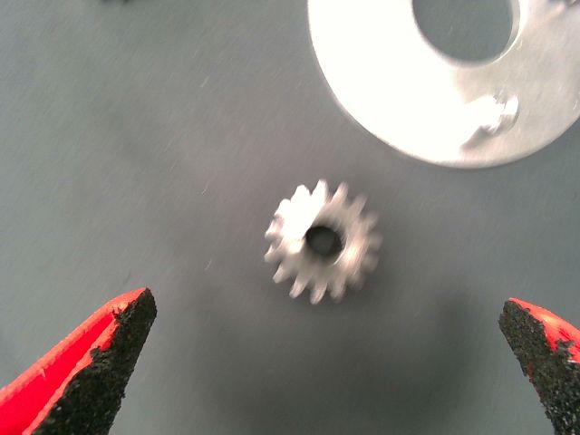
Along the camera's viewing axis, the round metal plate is 5.7 in out.
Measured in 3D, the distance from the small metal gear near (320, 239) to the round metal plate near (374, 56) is 3.1 in.
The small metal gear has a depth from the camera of 5.7 in.
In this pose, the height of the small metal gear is 1.0 in.
